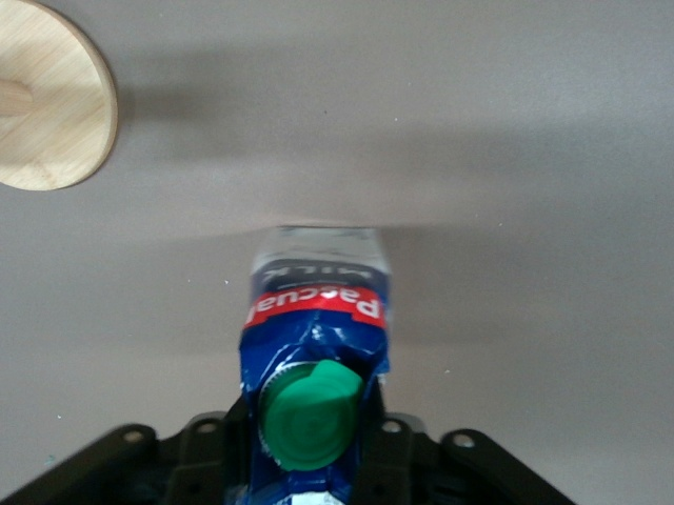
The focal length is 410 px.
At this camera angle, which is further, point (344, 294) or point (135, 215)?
point (135, 215)

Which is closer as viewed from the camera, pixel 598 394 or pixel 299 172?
pixel 299 172

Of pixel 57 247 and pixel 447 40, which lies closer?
pixel 447 40

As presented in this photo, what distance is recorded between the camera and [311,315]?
13.6cm

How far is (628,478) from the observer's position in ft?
1.21

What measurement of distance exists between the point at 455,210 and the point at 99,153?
25.8cm

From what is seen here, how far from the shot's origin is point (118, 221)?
0.31m

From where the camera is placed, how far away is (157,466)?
10.7cm

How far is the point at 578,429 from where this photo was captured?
0.35 metres

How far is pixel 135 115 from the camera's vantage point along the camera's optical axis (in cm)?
28.6

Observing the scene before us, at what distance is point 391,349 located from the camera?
1.097 feet

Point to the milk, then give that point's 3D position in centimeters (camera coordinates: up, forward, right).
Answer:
[315,306], at (-1.7, 13.9, -0.8)

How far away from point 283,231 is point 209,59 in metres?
0.13

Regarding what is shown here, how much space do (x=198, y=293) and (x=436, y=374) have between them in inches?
8.10

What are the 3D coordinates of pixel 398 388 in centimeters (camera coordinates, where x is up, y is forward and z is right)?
(-11.2, 34.5, 4.9)

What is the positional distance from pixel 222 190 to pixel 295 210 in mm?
55

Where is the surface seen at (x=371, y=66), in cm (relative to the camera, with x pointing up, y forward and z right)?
(12.9, 27.5, 2.1)

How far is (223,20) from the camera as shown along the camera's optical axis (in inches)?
10.56
